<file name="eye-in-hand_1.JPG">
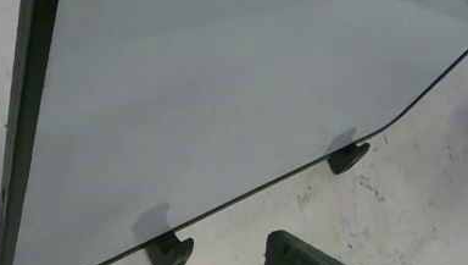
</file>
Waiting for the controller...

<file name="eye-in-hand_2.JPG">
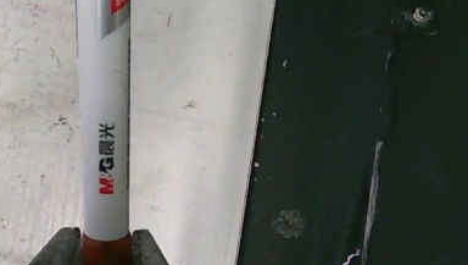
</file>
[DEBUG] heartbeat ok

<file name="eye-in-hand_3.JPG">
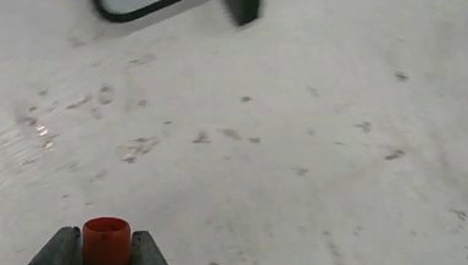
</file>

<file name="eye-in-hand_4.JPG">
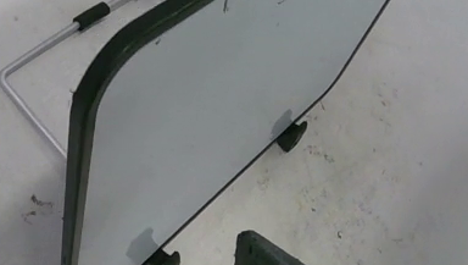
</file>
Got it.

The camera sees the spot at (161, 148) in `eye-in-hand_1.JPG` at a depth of 18.0 cm.
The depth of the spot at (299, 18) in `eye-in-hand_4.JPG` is 23.7 cm.
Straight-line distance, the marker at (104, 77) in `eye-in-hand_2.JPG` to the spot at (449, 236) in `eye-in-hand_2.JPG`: 24.6 cm.
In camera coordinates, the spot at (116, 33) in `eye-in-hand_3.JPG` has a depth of 27.5 cm.
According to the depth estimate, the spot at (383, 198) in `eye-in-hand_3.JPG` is 31.6 cm from the camera.
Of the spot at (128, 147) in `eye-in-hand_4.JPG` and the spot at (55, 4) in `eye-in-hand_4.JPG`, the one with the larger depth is the spot at (55, 4) in `eye-in-hand_4.JPG`.
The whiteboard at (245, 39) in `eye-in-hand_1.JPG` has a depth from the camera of 15.8 cm.
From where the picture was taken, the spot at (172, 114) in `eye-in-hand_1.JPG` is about 16.5 cm away.
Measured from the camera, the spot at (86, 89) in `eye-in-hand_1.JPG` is 12.4 cm away.
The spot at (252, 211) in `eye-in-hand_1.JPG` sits 33.8 cm from the camera.
